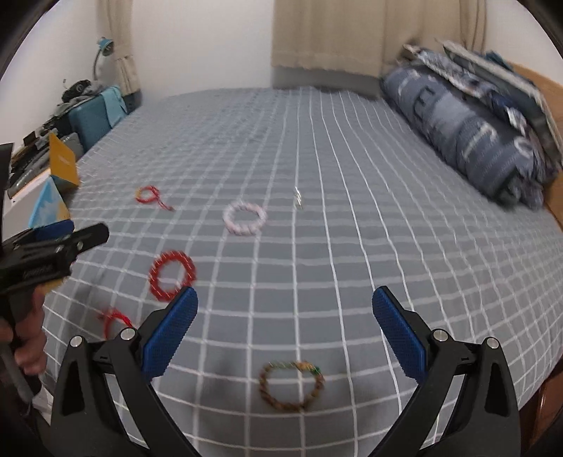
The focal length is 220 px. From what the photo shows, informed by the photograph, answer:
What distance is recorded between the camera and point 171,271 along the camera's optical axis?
260 millimetres

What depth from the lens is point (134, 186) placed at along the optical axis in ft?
1.364

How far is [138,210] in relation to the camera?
0.348 m

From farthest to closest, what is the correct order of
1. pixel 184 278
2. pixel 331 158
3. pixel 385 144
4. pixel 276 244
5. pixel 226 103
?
pixel 226 103
pixel 385 144
pixel 331 158
pixel 276 244
pixel 184 278

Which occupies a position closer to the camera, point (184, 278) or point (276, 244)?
point (184, 278)

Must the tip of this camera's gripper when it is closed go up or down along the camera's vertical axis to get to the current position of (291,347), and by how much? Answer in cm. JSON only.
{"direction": "down", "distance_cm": 8.5}

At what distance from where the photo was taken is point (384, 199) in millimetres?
390

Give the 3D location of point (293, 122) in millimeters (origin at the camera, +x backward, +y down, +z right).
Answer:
(-724, -392, 24)

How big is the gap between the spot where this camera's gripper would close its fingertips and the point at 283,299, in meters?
0.119

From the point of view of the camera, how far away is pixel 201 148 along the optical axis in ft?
1.853

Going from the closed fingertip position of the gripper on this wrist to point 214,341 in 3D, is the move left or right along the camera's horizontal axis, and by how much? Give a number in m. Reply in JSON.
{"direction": "left", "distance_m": 0.079}

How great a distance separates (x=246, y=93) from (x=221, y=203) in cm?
83.7

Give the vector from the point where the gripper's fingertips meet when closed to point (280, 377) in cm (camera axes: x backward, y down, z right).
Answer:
(-4.7, 10.8, -0.7)

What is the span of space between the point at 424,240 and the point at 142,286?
43.4 cm

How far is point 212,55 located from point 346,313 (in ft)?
4.180

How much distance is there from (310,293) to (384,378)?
132 millimetres

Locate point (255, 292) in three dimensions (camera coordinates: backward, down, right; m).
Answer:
(-0.245, 0.074, -0.037)

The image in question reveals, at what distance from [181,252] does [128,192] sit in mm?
274

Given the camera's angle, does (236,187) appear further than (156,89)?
No

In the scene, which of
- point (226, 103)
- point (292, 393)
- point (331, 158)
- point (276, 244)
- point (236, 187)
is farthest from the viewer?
point (226, 103)

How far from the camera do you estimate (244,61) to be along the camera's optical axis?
86.6 centimetres

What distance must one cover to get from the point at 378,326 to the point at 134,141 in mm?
956

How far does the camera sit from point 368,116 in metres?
0.789

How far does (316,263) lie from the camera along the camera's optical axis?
27.7 centimetres

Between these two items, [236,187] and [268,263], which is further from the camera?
[236,187]

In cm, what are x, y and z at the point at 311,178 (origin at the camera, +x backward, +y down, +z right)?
(-44.0, -10.6, 5.0)

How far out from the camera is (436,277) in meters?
0.258
